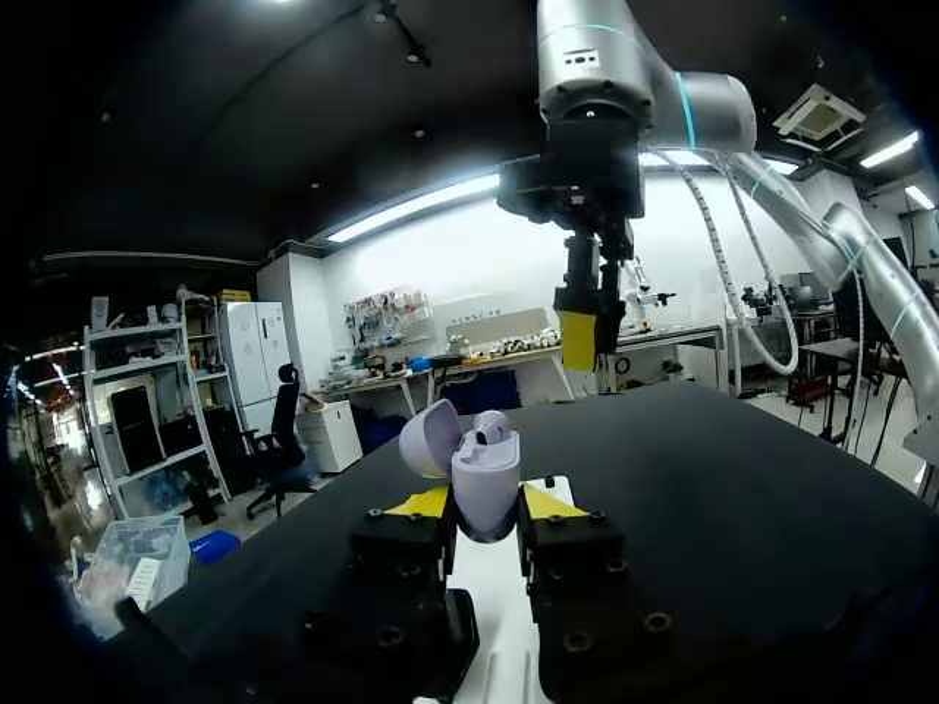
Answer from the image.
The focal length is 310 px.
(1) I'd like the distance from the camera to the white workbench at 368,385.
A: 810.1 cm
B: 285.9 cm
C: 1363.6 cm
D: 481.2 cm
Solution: B
